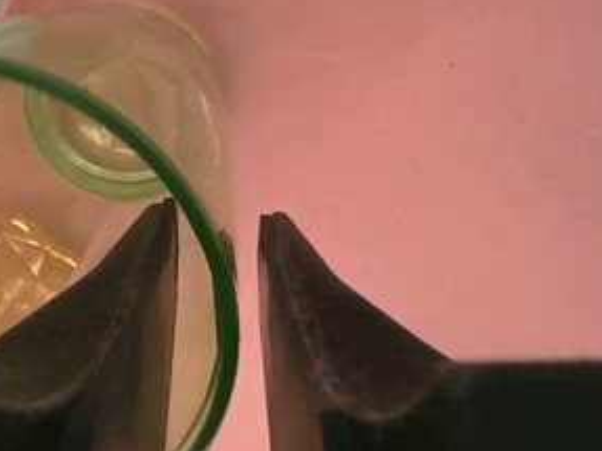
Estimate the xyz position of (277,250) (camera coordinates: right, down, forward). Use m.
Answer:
(-0.003, 0.003, 0.120)

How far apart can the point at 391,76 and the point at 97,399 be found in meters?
0.19

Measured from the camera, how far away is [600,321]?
0.894ft

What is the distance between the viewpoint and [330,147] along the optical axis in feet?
0.83

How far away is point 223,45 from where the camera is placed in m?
0.24

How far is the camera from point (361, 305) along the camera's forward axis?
10.1 cm

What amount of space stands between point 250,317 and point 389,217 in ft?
0.18

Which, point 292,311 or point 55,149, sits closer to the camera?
point 292,311

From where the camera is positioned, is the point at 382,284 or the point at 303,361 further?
the point at 382,284

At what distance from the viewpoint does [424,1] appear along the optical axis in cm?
23.8

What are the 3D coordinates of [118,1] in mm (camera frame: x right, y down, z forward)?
(-55, -67, 239)

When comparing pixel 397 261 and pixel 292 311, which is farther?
pixel 397 261

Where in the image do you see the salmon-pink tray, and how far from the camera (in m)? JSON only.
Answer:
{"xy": [496, 40], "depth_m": 0.242}

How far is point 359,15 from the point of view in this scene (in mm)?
240

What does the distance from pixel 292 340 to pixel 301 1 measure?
16.7 centimetres

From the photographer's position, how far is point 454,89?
0.810ft

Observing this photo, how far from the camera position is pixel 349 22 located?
0.24 meters

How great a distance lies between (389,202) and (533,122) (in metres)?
0.05
